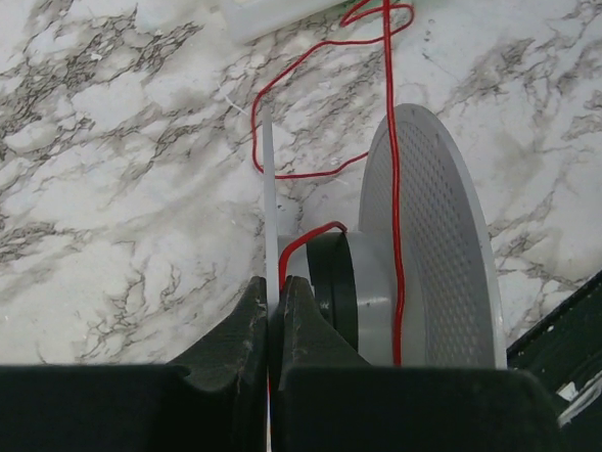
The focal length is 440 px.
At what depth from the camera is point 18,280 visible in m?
0.336

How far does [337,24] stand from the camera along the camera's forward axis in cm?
39.7

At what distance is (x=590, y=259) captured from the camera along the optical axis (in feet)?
1.290

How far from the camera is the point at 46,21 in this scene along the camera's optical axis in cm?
36.7

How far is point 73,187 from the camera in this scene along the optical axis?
0.350 metres

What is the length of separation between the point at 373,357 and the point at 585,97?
1.250 ft

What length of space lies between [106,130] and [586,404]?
46.3 centimetres

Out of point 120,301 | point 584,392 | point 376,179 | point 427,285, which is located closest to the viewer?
point 427,285

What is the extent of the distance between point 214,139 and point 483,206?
9.46 inches

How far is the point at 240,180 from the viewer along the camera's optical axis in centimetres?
36.6

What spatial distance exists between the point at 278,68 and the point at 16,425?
384 mm

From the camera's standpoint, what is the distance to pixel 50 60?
14.28 inches

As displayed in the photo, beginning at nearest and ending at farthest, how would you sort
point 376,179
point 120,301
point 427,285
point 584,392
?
point 427,285 → point 376,179 → point 120,301 → point 584,392

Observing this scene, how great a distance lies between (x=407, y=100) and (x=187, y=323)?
0.267 meters

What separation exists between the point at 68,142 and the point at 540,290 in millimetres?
416

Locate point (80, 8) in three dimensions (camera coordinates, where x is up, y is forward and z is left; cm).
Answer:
(18.3, 37.2, 18.6)

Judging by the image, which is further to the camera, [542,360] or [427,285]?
[542,360]

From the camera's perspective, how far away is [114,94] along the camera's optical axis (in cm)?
36.5

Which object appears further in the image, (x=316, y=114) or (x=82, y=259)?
(x=316, y=114)

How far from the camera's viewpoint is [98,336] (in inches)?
13.26

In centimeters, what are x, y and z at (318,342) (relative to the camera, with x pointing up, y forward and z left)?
(-2.3, 8.9, -0.3)

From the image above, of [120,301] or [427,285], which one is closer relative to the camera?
[427,285]

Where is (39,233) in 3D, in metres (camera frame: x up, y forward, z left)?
(-0.006, 0.342, 0.203)
